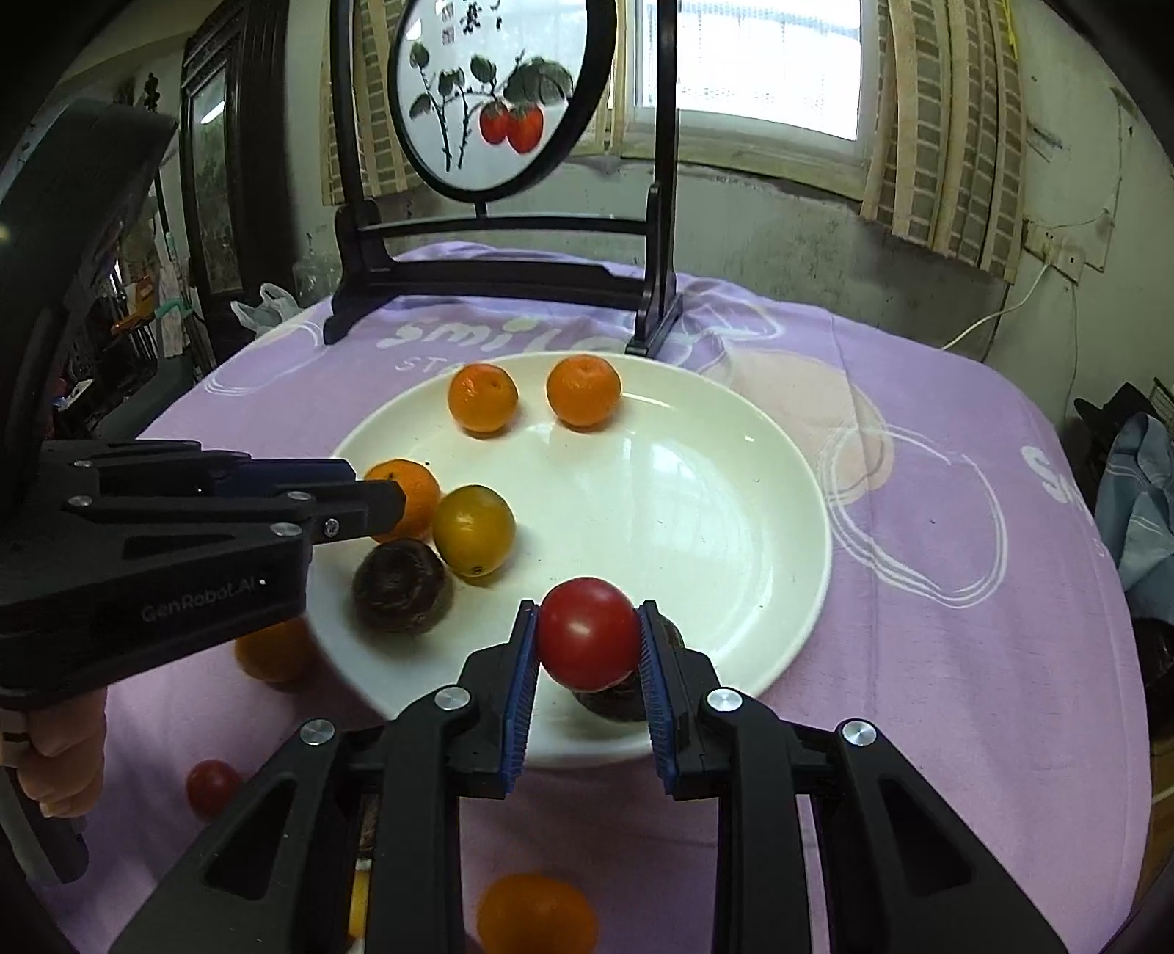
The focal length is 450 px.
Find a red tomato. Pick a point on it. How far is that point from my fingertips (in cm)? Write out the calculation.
Where the fingertips would meet: pixel (592, 625), depth ~ 12.9 cm
Red tomato: pixel (588, 627), depth ~ 10.6 cm
Forward = object depth - fingertip depth = 10.6 - 12.9 = -2.3 cm
Right of the fingertips ~ -0.1 cm
Down from the fingertips ~ -0.6 cm
Straight-line distance = sqrt(forward**2 + right**2 + down**2) = sqrt((-2.3)**2 + (-0.1)**2 + (-0.6)**2) = 2.4 cm
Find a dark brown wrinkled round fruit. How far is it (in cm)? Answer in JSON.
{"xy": [401, 588], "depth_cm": 17.1}
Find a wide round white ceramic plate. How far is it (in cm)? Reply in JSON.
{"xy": [690, 501], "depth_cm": 23.7}
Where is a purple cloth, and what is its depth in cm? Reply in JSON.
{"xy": [947, 442], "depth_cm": 26.4}
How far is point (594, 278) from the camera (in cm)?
36.5
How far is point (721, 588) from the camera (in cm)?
19.7
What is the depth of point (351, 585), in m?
0.187
